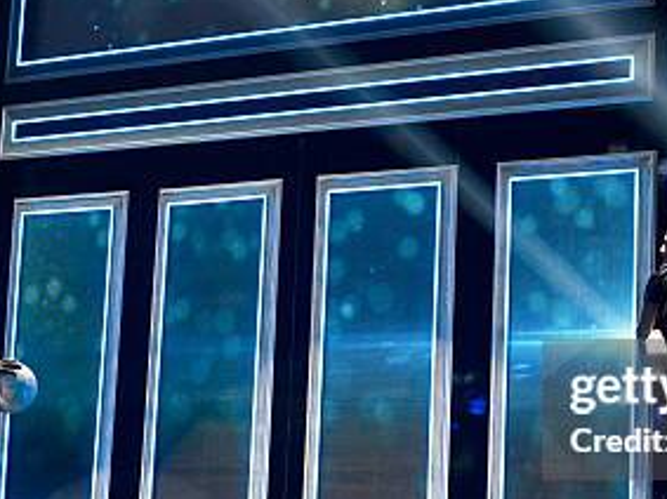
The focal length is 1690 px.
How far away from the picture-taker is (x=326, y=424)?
8831 mm

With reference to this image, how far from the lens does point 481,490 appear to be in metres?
8.23

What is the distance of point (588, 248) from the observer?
812 centimetres

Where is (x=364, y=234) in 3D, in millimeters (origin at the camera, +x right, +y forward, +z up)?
(162, 8885, 81)

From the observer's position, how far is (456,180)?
28.2 ft

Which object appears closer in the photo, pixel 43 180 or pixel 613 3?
pixel 613 3

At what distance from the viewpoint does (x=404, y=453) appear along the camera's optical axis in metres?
8.52

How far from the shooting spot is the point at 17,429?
32.8ft

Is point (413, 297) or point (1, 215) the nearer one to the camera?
point (413, 297)

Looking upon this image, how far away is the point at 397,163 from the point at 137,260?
1764mm

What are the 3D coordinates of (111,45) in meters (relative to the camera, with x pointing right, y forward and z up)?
(-1.30, 9.97, 1.20)

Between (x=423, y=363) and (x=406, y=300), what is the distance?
1.16 feet

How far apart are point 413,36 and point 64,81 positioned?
241 centimetres

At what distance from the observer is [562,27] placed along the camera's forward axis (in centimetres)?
832

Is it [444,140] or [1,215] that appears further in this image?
[1,215]

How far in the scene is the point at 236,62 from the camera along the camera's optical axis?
9450 mm

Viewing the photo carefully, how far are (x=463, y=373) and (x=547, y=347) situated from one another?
469 millimetres

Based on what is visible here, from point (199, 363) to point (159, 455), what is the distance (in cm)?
57

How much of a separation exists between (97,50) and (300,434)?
2712 millimetres

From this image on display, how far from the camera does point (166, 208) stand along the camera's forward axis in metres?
9.66

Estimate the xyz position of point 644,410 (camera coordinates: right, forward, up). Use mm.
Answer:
(1456, 7849, -756)
